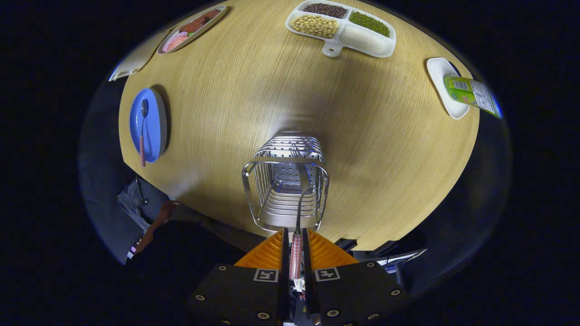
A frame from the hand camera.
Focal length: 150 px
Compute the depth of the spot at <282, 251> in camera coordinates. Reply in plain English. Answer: About 95 mm from the camera.
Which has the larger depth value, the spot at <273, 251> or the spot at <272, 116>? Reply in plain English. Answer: That would be the spot at <272, 116>.
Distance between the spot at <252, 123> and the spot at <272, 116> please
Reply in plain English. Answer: Around 33 mm.
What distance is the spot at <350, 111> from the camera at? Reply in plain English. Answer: Looks like 173 mm.
